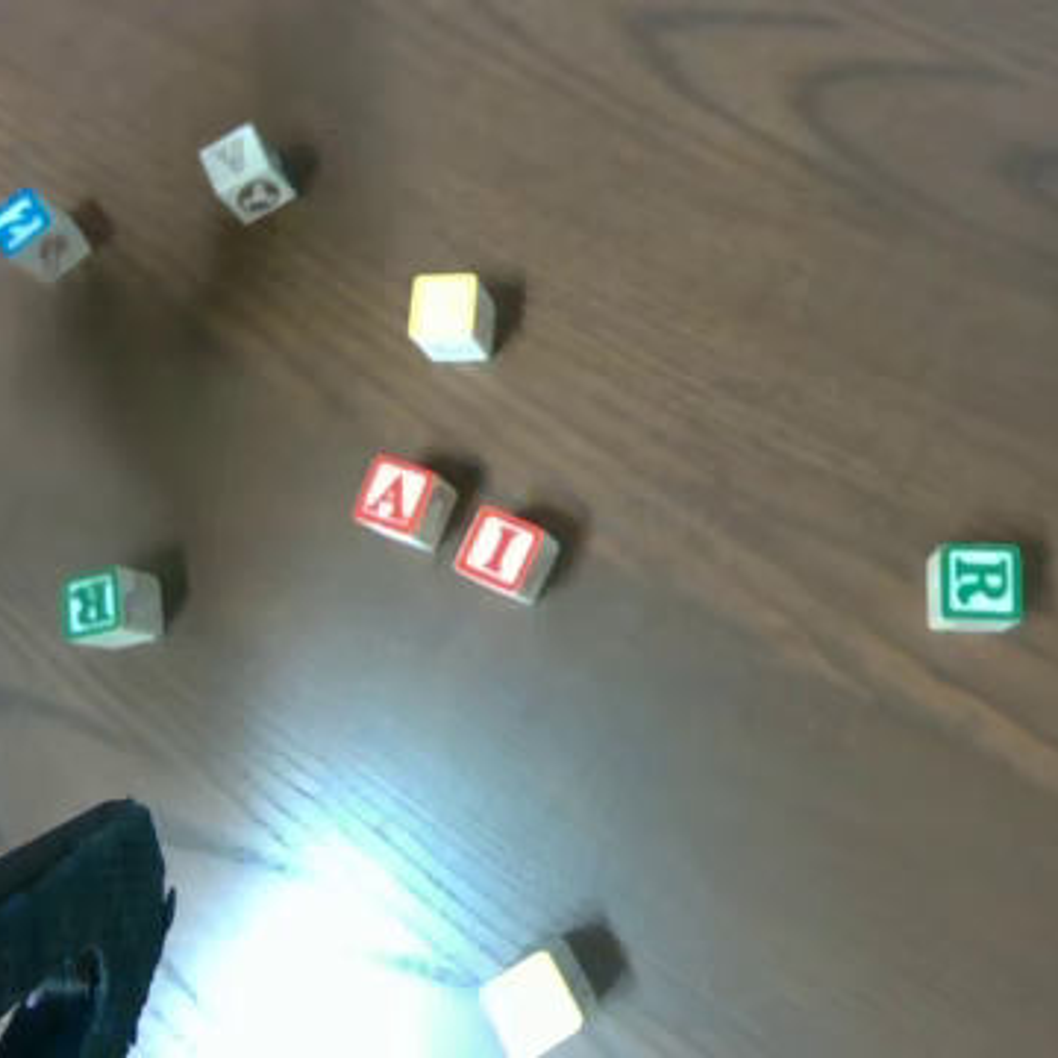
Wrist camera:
<question>Find the true width of the pale block near <454, 307>. No need to be exact.</question>
<answer>37mm</answer>
<question>Measure the pale block near <454, 307> to the green cube near <107, 601>, straight line. No need to be exact.</question>
<answer>203mm</answer>
<question>How far into the scene is the pale block near <454, 307>, counting from the camera? No need to be exact.</question>
<answer>426mm</answer>
<question>How far off is the green cube near <107, 601> from whoever took this picture? No need to be exact.</question>
<answer>424mm</answer>
